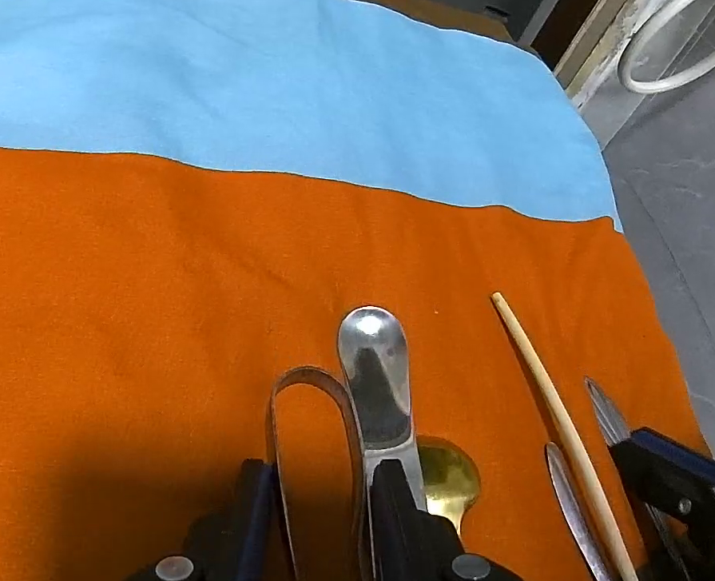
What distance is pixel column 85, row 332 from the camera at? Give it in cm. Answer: I'd estimate 11.6 cm.
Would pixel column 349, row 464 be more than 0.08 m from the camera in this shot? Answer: Yes.
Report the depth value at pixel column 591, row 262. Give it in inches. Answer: Roughly 8.5 in from the viewpoint.
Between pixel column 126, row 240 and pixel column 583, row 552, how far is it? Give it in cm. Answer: approx 17.6 cm
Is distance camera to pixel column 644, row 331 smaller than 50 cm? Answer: Yes.
